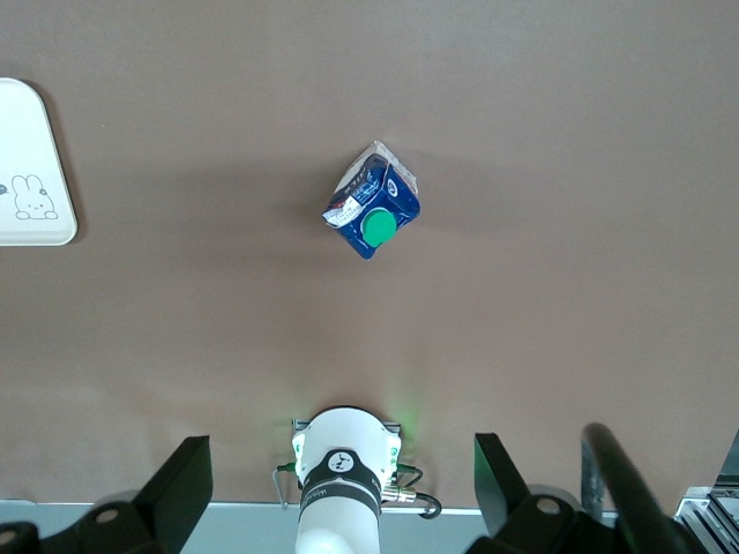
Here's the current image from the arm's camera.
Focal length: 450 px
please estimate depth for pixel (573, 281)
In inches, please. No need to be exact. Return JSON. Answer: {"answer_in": 26}
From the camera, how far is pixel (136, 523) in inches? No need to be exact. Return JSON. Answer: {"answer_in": 4}
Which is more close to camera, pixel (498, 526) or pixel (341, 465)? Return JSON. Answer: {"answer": "pixel (498, 526)"}
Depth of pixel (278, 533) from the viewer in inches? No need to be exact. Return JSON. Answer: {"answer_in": 35}
